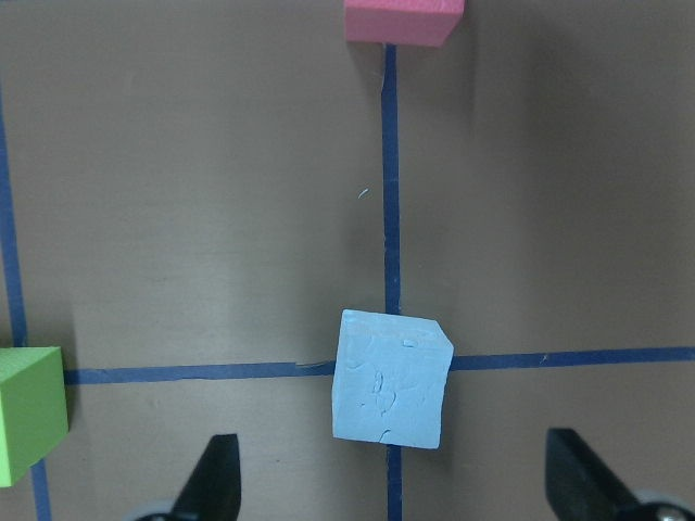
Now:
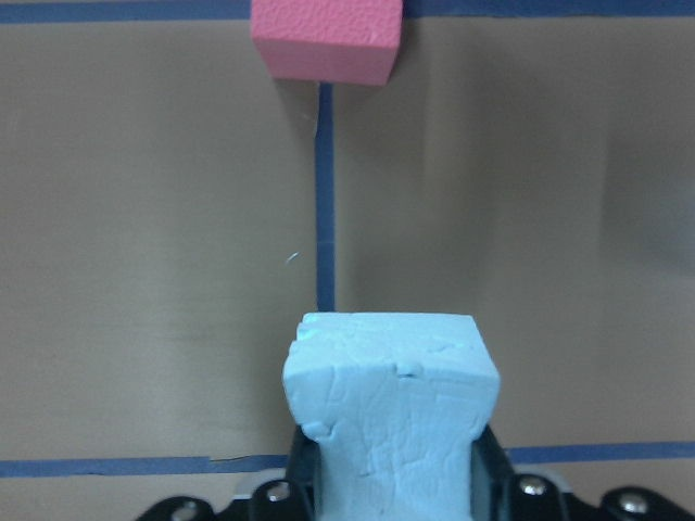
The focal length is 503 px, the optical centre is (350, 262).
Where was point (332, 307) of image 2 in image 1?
[398, 236]
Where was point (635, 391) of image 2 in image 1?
[650, 303]
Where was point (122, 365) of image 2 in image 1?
[222, 287]
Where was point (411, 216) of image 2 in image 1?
[462, 157]
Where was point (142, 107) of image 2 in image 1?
[237, 68]
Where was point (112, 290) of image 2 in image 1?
[213, 224]
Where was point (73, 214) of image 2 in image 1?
[180, 160]
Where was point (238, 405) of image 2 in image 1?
[318, 319]
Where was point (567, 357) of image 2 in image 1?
[592, 276]
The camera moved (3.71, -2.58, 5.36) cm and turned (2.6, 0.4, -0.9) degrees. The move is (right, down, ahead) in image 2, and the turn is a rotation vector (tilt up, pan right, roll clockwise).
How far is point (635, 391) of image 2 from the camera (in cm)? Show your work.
Same point in image 1: (650, 303)
Lens distortion: small
With the camera's turn undone = (650, 303) rotated by (-2.6, -0.4, 0.9) degrees = (646, 331)
Disparity in y = 331 - 391 = -60 px
Pixels from centre = 331 - 262 = 69 px
Depth = (focal length * move down - pixels from centre * move ahead) / disparity = (503 * (-2.58) - 69 * 5.36) / (-60) = (-1297.74 - 369.84) / (-60) = -1667.58 / (-60) = 27.8 cm
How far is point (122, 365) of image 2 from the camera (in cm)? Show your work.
Same point in image 1: (222, 287)
Lens distortion: small
With the camera's turn undone = (222, 287) rotated by (-2.6, -0.4, 0.9) degrees = (217, 308)
Disparity in x = 217 - 122 = 95 px
Pixels from centre = 217 - 350 = -133 px
Depth = (focal length * move right - pixels from centre * move ahead) / disparity = (503 * 3.71 - (-133) * 5.36) / 95 = (1866.13 - (-712.88)) / 95 = 2579.01 / 95 = 27.1 cm
